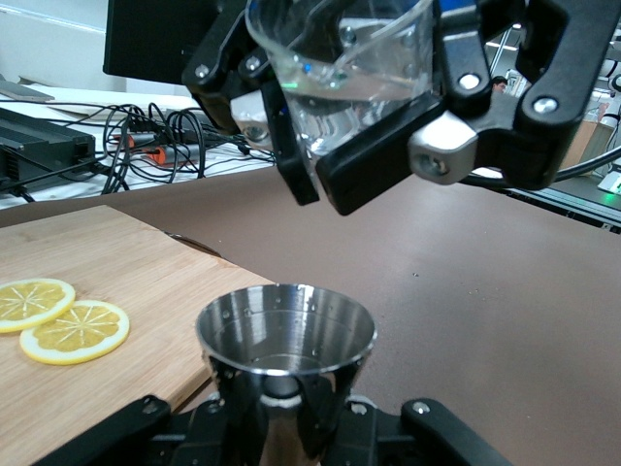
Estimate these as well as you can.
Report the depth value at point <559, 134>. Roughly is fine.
11 centimeters, roughly.
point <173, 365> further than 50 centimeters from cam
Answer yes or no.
No
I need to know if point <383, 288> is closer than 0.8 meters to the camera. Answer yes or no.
Yes
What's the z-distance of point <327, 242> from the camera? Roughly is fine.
Approximately 52 centimeters.
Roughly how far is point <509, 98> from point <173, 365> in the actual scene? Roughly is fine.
Close to 23 centimeters.
